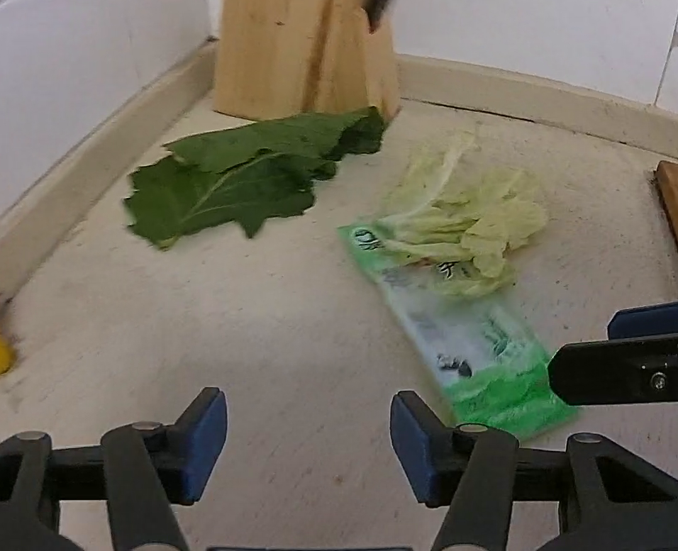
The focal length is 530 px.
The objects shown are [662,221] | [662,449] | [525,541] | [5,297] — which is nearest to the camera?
[525,541]

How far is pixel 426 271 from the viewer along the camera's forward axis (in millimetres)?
313

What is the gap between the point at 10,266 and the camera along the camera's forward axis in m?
0.296

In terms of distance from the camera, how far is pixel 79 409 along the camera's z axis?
246mm

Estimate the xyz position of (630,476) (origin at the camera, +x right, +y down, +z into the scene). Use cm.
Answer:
(5.0, 3.4, 7.7)

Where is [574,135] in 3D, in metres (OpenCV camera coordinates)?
(0.218, -0.128, 0.445)

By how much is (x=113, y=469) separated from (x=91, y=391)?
198 millimetres

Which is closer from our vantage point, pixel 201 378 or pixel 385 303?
pixel 201 378

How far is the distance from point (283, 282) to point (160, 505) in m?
0.244

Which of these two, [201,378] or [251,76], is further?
[251,76]

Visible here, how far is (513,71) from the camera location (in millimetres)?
445

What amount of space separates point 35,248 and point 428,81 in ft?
1.176

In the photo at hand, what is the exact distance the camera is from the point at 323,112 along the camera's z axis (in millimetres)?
414

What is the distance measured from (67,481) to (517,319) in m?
0.254

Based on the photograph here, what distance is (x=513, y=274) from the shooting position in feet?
1.035

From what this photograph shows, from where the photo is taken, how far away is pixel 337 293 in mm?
307

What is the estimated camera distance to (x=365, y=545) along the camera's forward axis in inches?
8.08

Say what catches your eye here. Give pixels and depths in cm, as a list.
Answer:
- pale cabbage leaf (468, 219): 33.6 cm
